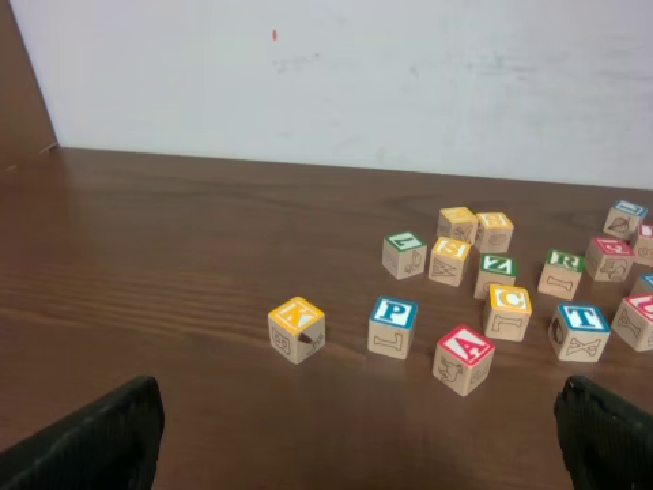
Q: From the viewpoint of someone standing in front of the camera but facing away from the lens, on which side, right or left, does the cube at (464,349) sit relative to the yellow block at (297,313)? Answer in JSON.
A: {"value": "right"}
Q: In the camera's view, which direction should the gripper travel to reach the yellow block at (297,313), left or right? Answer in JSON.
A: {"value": "left"}
